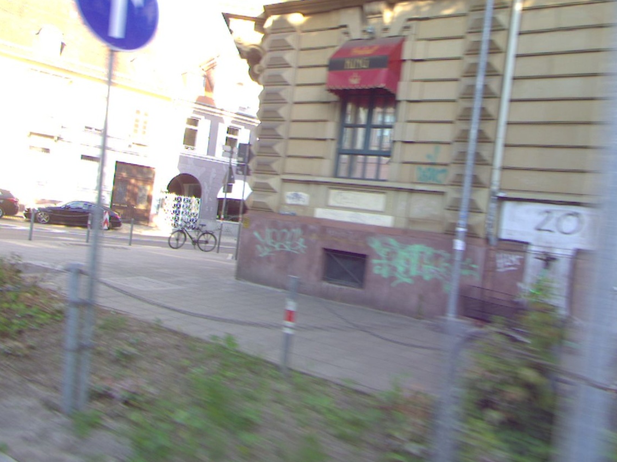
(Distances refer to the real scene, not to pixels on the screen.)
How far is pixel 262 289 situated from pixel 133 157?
2798cm

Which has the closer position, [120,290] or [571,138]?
[571,138]

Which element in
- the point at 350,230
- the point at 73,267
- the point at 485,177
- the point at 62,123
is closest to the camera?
the point at 485,177

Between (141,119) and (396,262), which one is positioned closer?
(396,262)

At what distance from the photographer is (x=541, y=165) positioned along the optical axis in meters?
7.40

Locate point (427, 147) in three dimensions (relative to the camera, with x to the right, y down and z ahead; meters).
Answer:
(1.88, -1.28, 8.42)

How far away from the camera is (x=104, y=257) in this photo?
474 inches

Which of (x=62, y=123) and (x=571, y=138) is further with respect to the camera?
(x=62, y=123)

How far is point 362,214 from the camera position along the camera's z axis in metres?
8.96

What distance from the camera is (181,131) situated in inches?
1429

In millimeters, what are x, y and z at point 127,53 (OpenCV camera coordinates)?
(-1158, -1099, 3588)

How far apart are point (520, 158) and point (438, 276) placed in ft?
6.67

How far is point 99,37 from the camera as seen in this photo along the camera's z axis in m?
3.40

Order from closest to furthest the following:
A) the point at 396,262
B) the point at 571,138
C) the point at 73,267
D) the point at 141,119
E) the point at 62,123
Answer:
the point at 571,138, the point at 396,262, the point at 73,267, the point at 62,123, the point at 141,119

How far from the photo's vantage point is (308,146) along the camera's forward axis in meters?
9.76

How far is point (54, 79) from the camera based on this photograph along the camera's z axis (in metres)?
31.6

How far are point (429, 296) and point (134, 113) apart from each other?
101 feet

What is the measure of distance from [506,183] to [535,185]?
0.41m

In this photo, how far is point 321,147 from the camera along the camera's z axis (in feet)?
31.6

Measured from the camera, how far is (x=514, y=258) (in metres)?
7.47

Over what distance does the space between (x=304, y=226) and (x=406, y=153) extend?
7.16ft

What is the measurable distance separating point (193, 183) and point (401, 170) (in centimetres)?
3391

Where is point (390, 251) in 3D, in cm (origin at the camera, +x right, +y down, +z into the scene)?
(131, 31, 847)
